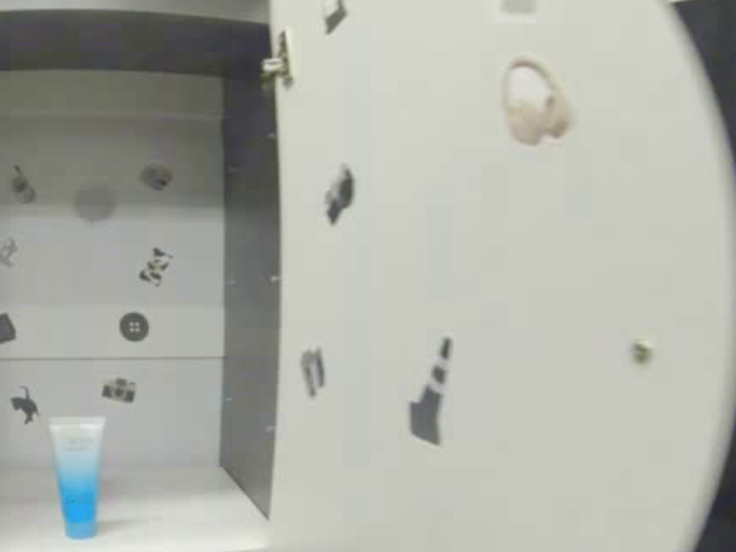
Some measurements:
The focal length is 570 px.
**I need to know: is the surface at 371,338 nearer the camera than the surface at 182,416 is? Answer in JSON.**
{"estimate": true}

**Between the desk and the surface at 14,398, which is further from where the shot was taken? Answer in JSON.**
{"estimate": null}

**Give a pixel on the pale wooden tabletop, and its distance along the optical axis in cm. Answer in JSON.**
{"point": null, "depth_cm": null}

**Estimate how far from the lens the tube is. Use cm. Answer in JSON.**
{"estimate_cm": 46.6}

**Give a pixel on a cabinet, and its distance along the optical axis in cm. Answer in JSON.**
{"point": [80, 239], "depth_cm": 67.7}

